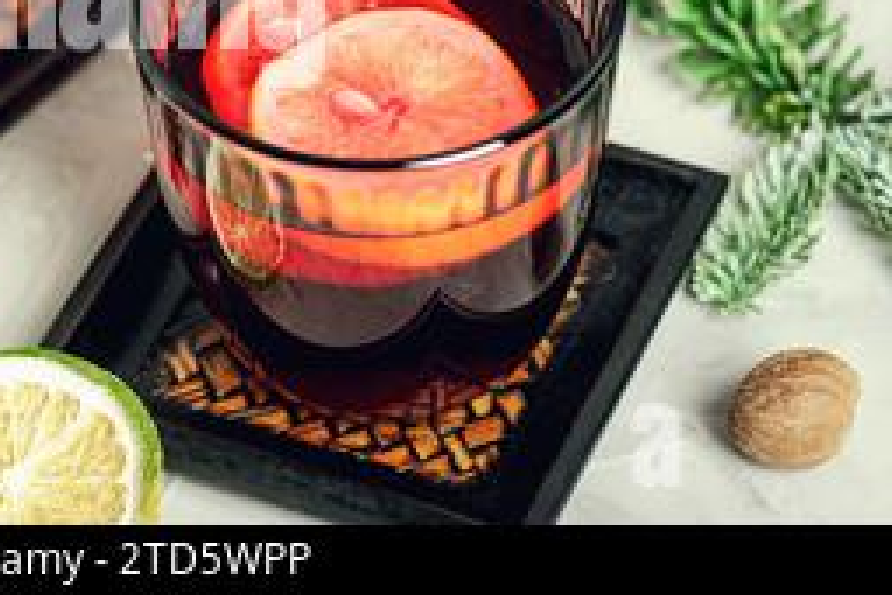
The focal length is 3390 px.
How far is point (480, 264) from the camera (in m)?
0.588
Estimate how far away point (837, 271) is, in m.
0.653
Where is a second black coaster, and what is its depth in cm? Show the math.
Pixel: (428, 435)
Edges: (50, 344), (645, 344)
Apparent size = 645 - 50 = 595 px
Actual size ≈ 10.9 cm
Depth = focal length * actual size / apparent size = 3390 * 10.9 / 595 = 62.1 cm
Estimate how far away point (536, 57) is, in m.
0.618
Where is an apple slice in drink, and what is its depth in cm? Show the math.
Pixel: (393, 124)
Edges: (253, 131), (582, 166)
Apparent size = sqrt((582 - 253)^2 + (166 - 131)^2) = 331 px
Actual size ≈ 5.8 cm
Depth = focal length * actual size / apparent size = 3390 * 5.8 / 331 = 59.4 cm
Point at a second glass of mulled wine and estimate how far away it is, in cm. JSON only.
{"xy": [379, 106], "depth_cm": 60.2}
